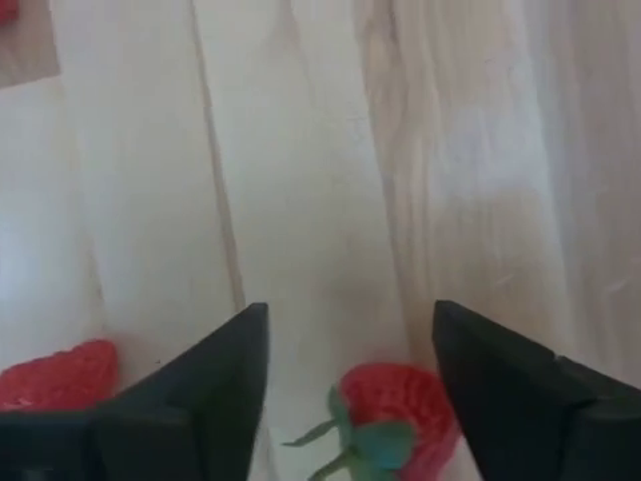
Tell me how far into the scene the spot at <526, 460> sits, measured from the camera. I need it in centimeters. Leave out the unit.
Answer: 6.9
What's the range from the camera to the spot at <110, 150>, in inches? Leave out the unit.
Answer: 5.0
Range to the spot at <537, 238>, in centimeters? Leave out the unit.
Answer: 11.6
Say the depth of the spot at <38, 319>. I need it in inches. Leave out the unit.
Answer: 5.2
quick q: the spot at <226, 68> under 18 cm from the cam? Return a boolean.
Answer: True
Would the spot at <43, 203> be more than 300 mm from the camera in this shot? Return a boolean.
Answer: False
